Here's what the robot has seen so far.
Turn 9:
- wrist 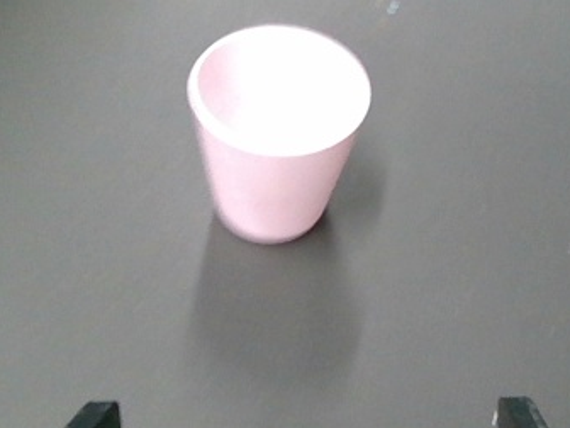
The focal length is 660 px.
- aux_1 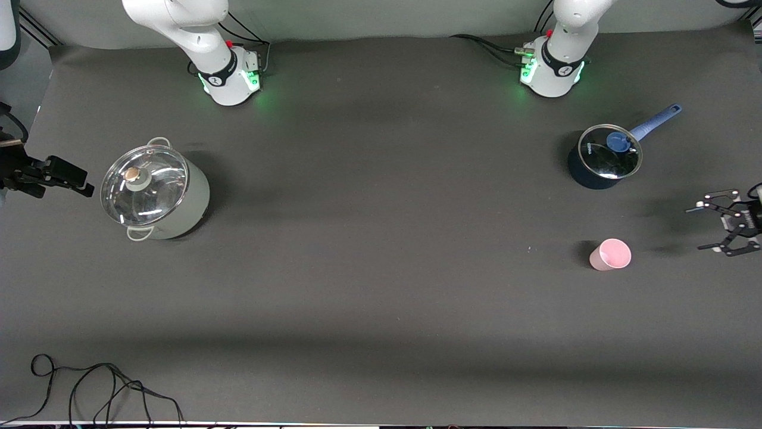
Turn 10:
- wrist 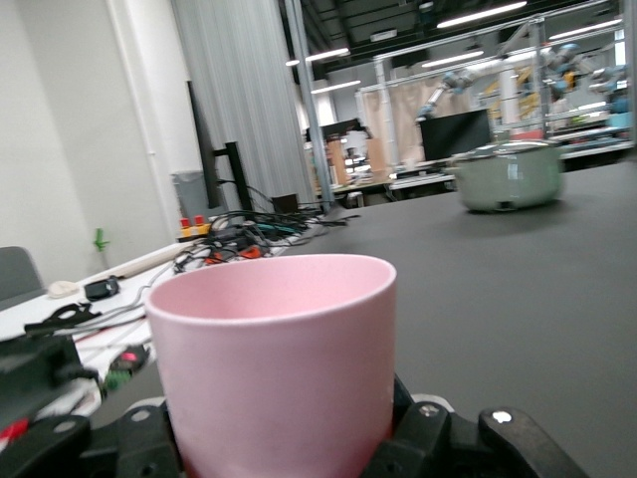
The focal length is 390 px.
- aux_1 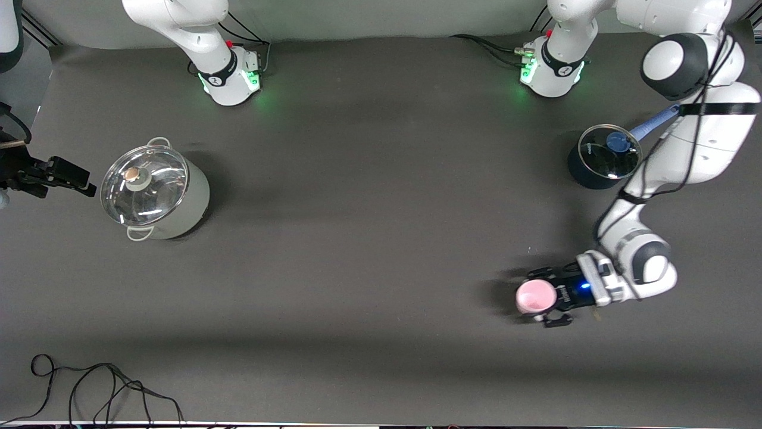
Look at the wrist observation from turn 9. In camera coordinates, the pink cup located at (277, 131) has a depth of 33 cm.
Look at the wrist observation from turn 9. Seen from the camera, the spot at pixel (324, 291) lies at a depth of 32 cm.
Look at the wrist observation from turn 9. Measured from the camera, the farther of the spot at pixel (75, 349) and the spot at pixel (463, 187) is the spot at pixel (463, 187).
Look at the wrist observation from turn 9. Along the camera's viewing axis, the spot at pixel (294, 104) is 32 cm out.
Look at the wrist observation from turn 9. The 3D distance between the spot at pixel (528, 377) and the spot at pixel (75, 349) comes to 20 cm.
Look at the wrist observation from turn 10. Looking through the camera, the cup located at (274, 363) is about 8 cm away.
